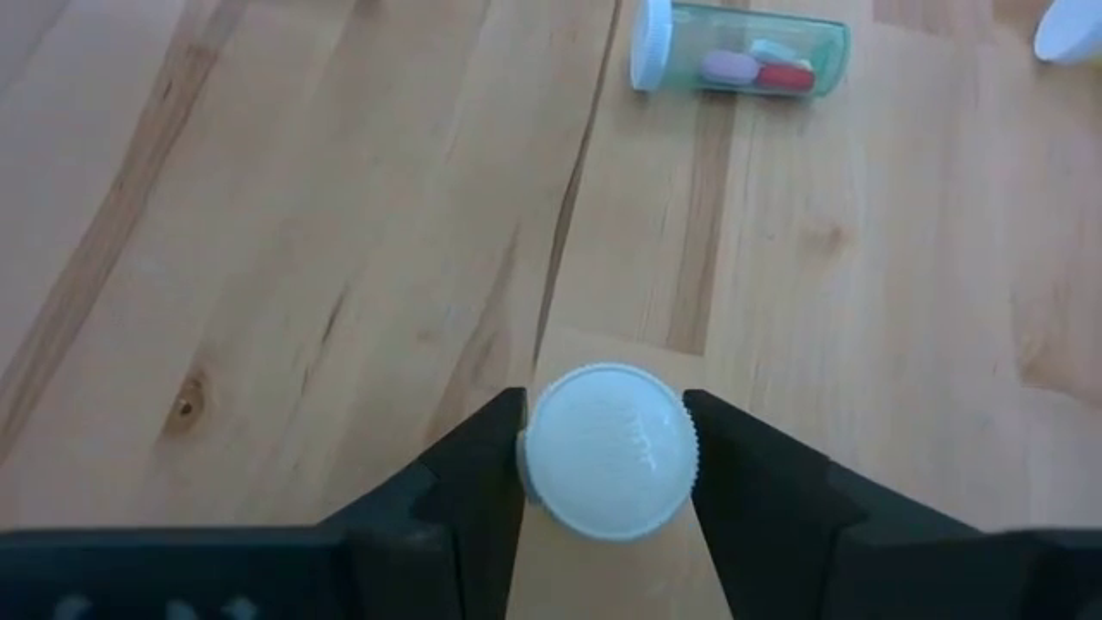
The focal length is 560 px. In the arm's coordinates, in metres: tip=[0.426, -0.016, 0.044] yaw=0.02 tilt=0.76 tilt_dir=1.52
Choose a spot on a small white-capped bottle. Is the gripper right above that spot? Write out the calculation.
Small white-capped bottle: at (610, 452)
Going straight down, the gripper lands at: (607, 412)
Error right in the picture ~ -0.004 m
Error up in the picture ~ -0.013 m
Picture right, in the arm's axes = (cos(yaw), sin(yaw)) = (cos(0.02), sin(0.02)) = (1.000, 0.020)
Picture up, in the arm's axes = (-sin(yaw), cos(yaw)) = (-0.020, 1.000)
Move = error right * picture right + error up * picture up = -0.004 * (1.000, 0.020) + (-0.013) * (-0.020, 1.000) = (-0.004, -0.013) m
Goal = tip + move = (0.426, -0.016) + (-0.004, -0.013) = (0.422, -0.029) m
Length of the move = sqrt((-0.004)**2 + (-0.013)**2) = 0.014 m
Lined up (within 0.02 m)? 0.014 < 0.02, so yes
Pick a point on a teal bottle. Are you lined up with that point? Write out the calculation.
Teal bottle: at (741, 49)
Going straight down, the gripper lands at: (607, 412)
Error right in the picture ~ 0.048 m
Error up in the picture ~ 0.117 m
Picture right, in the arm's axes = (cos(yaw), sin(yaw)) = (cos(0.02), sin(0.02)) = (1.000, 0.020)
Picture up, in the arm's axes = (-sin(yaw), cos(yaw)) = (-0.020, 1.000)
Move = error right * picture right + error up * picture up = 0.048 * (1.000, 0.020) + 0.117 * (-0.020, 1.000) = (0.046, 0.118) m
Goal = tip + move = (0.426, -0.016) + (0.046, 0.118) = (0.472, 0.102) m
Length of the move = sqrt(0.046**2 + 0.118**2) = 0.127 m
Lined up (within 0.02 m)? 0.127 >= 0.02, so no
